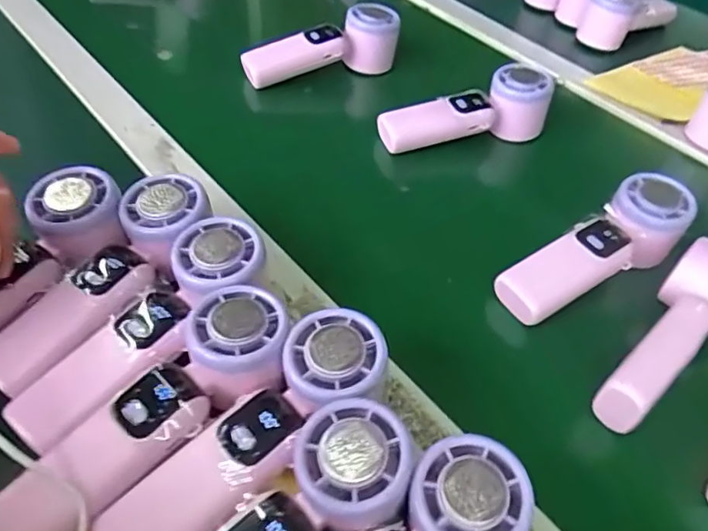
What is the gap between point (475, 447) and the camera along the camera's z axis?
0.896ft

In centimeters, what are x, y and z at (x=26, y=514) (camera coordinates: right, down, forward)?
(-15.5, 11.8, 27.6)

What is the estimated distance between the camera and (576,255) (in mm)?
410

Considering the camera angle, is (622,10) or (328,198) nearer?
(622,10)

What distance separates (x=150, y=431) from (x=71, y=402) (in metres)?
0.057

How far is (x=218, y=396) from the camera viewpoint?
32.6 cm

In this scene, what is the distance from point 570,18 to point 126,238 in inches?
23.95

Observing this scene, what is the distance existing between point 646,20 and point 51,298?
0.744 meters

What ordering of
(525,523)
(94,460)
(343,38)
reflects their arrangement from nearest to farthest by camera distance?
(525,523) < (94,460) < (343,38)

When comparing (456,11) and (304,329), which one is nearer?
(304,329)

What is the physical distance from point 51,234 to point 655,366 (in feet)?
1.258

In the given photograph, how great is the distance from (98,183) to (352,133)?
358mm

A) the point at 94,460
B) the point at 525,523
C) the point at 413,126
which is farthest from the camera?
the point at 413,126

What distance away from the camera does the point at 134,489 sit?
0.281 m

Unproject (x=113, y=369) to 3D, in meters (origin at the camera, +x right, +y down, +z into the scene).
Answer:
(-0.134, 0.058, 0.323)

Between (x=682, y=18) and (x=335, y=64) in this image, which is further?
(x=682, y=18)

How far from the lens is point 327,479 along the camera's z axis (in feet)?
0.860

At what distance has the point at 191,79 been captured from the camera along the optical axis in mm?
870

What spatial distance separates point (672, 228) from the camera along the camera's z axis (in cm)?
41.3

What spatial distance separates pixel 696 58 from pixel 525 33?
0.218 meters

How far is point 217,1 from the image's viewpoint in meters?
0.822

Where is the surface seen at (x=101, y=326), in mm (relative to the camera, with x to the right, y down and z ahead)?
(-146, 36, 337)

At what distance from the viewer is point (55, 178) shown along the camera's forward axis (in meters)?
0.384
